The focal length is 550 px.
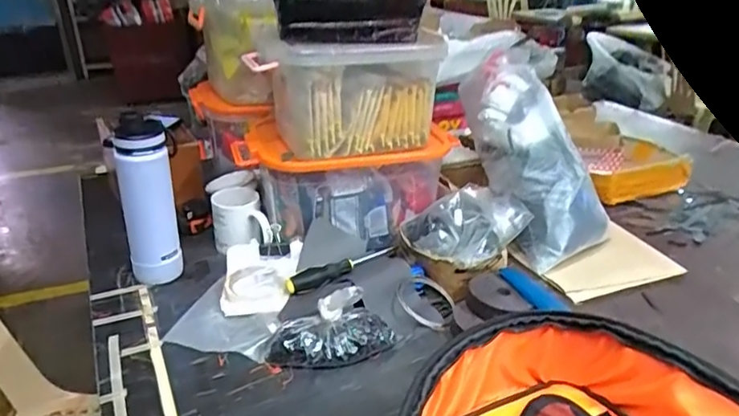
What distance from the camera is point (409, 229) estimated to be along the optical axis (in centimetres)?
90.0

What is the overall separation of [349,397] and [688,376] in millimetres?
382

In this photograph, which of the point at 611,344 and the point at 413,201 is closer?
the point at 611,344

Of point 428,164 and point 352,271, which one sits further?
point 428,164

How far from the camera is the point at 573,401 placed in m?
0.658

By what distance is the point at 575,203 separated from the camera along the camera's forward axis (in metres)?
0.891

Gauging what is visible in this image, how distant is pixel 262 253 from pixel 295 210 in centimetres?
9.1

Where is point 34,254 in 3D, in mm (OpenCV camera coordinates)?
(-1525, 214, 2520)

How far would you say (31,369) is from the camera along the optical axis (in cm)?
105.2

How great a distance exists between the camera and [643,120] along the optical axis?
1594mm

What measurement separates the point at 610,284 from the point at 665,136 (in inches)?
32.94

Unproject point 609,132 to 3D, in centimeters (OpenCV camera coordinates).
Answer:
(57.0, -17.9, 131.7)

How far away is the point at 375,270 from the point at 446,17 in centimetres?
68.9

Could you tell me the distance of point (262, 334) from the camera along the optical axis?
2.454 feet

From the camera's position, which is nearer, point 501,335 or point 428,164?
point 501,335

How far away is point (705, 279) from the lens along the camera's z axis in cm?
89.4

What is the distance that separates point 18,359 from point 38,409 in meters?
0.113

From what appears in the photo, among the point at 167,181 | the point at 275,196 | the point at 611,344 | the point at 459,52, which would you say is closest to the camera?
the point at 611,344

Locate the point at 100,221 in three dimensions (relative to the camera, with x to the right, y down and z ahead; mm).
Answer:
(-429, 21, 882)

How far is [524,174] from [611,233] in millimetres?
180

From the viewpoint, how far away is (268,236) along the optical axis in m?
0.888

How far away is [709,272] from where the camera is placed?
90.9cm

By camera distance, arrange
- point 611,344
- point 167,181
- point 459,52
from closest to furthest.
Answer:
point 611,344, point 167,181, point 459,52
